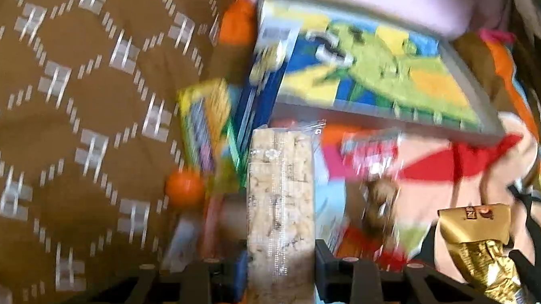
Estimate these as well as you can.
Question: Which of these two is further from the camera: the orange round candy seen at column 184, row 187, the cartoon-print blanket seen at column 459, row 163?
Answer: the cartoon-print blanket

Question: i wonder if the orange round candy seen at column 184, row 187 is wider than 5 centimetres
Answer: nope

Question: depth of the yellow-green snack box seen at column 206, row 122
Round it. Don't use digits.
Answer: twenty-seven centimetres

